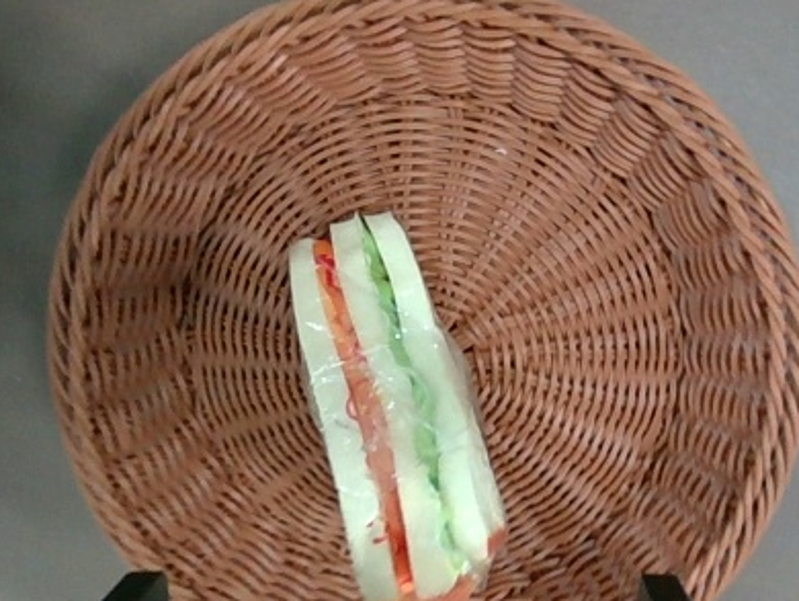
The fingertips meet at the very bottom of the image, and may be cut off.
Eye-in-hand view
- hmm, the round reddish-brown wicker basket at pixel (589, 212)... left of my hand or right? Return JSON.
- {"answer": "right"}
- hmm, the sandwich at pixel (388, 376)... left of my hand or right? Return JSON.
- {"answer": "left"}
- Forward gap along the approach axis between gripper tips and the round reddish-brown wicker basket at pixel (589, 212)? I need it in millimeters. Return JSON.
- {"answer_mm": 175}
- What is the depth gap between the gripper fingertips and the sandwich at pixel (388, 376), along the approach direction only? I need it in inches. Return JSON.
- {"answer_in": 4.7}
